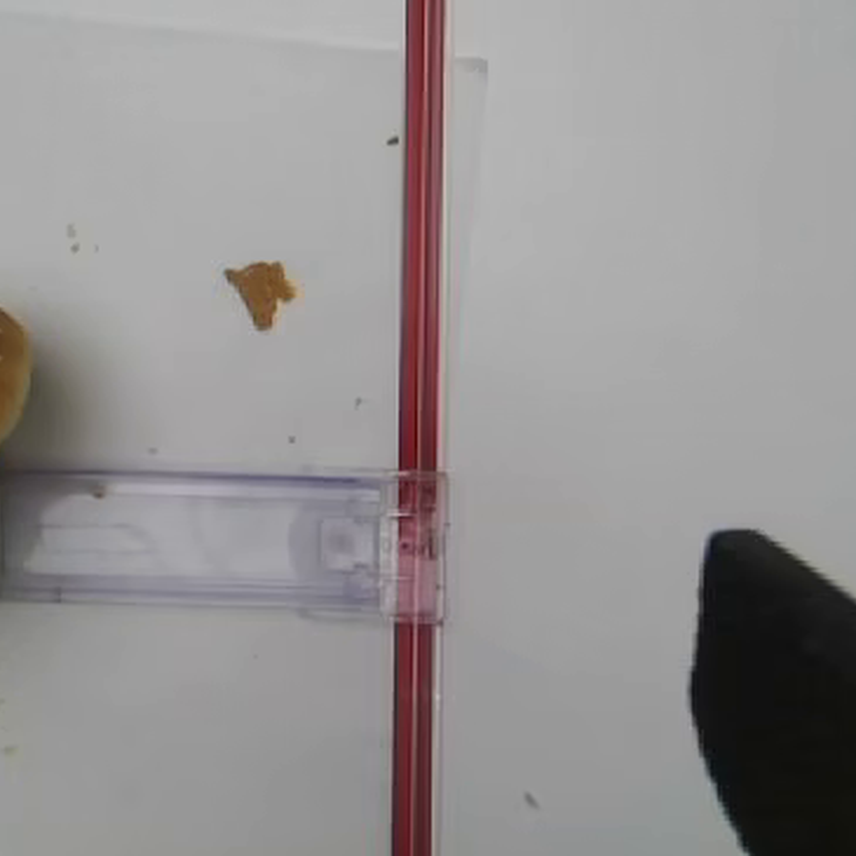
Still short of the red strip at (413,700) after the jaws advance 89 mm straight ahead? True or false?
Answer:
true
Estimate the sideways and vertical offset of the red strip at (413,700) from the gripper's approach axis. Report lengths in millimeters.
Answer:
Move 23 mm right and 129 mm down.
